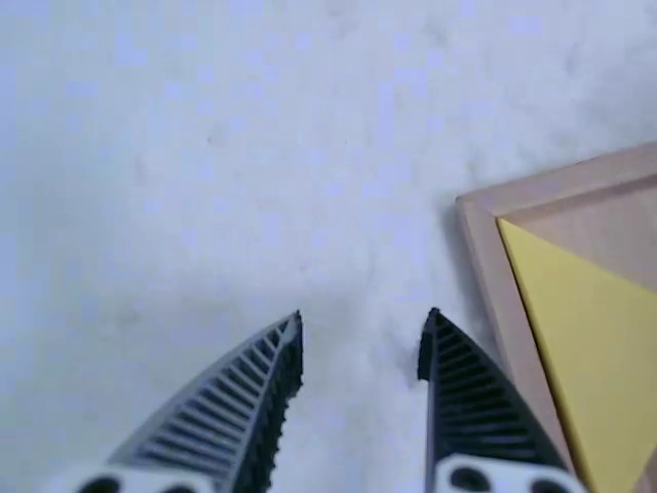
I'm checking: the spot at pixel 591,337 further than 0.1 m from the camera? Yes.
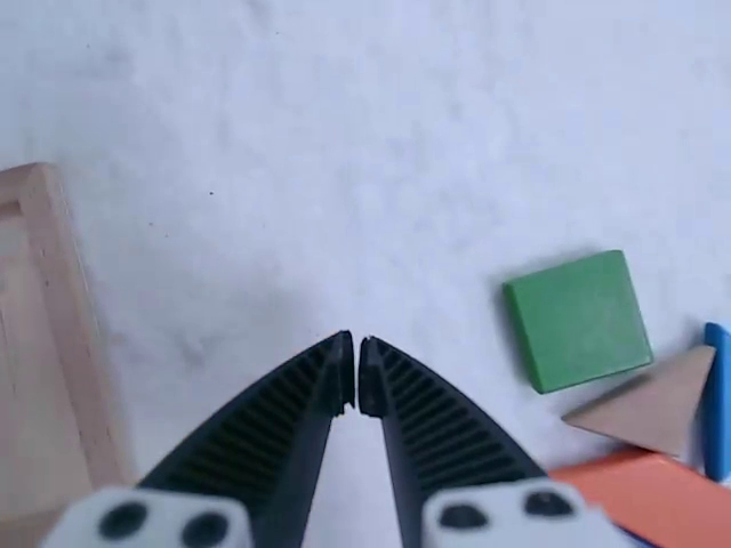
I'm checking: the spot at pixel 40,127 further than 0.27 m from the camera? No.
